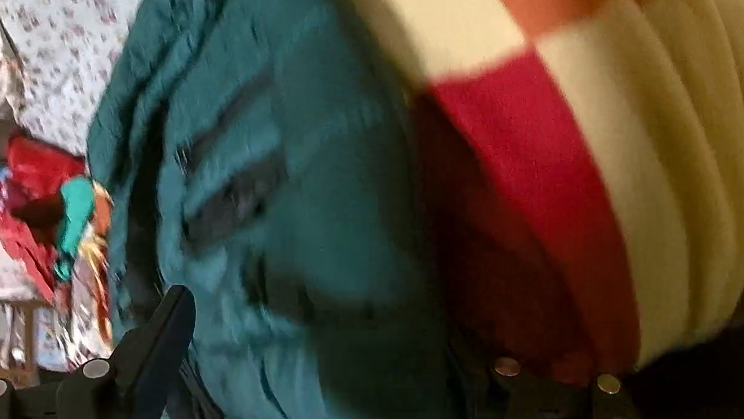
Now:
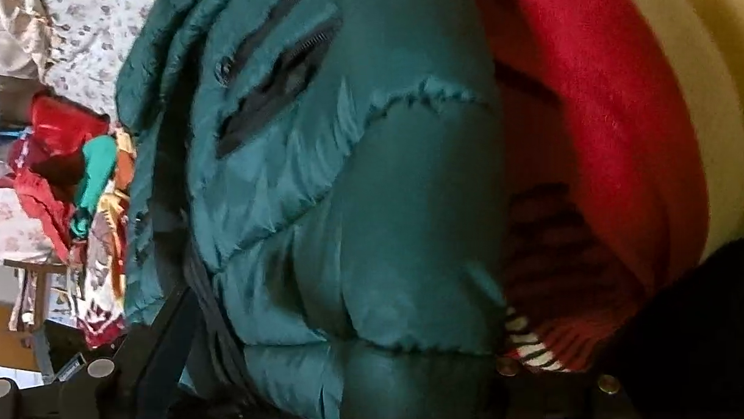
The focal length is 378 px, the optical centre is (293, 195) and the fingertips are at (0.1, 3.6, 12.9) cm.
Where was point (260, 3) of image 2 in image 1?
[211, 95]
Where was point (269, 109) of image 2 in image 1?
[227, 225]
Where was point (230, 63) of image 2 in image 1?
[188, 154]
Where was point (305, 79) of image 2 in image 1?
[255, 210]
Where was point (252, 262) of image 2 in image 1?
[223, 366]
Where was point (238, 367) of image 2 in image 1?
out of view
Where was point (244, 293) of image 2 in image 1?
[220, 381]
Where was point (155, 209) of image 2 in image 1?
[132, 277]
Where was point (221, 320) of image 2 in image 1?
[200, 390]
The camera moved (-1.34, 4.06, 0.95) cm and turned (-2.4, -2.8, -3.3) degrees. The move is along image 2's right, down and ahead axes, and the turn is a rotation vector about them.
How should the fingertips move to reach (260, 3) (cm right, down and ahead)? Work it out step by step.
In image 1: (211, 95)
Lens distortion: too large to triangulate
Estimated depth ≈ 19.2 cm
Right of the camera ≈ -1.9 cm
Down from the camera ≈ -10.8 cm
Offset = (right, down, depth) − fingertips = (-1.9, -10.8, 19.2) − (0.1, 3.6, 12.9) = (-2.0, -14.4, 6.3) cm
Between the fingers? no
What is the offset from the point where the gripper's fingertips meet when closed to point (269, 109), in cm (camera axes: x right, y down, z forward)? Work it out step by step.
In image 1: (227, 225)
Lens distortion: small
With the camera's turn undone = (227, 225) rotated by (2.4, 2.8, 3.3) degrees = (245, 206)
Disparity in y = 206 − 109 = 97 px
Pixels from centre = 206 − 195 = 11 px
Depth = (focal length × move down − pixels from centre × move ahead) ÷ disparity = (378 × 4.06 − 11 × 0.95) ÷ 97 = (1534.68 − 10.45) ÷ 97 = 1524.23 ÷ 97 = 15.7 cm
Right of the camera = (x − centre x) × depth ÷ focal length = (269 − 293) × 15.7 ÷ 378 = -1.0 cm
Down from the camera = (y − centre y) × depth ÷ focal length = (109 − 195) × 15.7 ÷ 378 = -3.6 cm
Offset = (right, down, depth) − fingertips = (-1.0, -3.6, 15.7) − (0.1, 3.6, 12.9) = (-1.1, -7.2, 2.8) cm
Between the fingers? no
